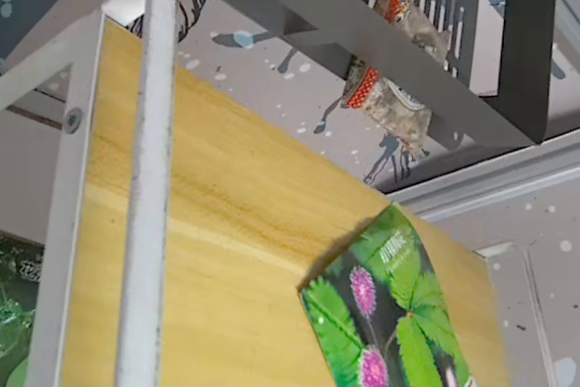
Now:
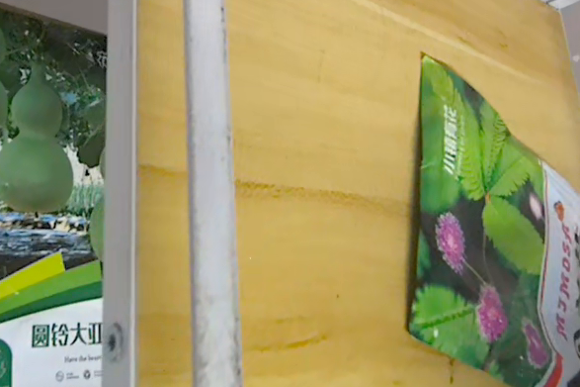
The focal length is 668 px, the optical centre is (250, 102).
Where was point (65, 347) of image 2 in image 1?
out of view
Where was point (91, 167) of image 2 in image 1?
out of view
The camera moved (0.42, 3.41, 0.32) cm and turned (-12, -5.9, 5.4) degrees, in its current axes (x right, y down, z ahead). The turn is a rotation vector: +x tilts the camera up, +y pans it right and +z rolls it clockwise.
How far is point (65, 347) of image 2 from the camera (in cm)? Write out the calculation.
Same point in image 1: out of view, so can't triangulate
Estimated depth: about 31.2 cm
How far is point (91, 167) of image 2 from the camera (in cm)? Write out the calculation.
Same point in image 1: out of view, so can't triangulate
Estimated depth: about 34.6 cm
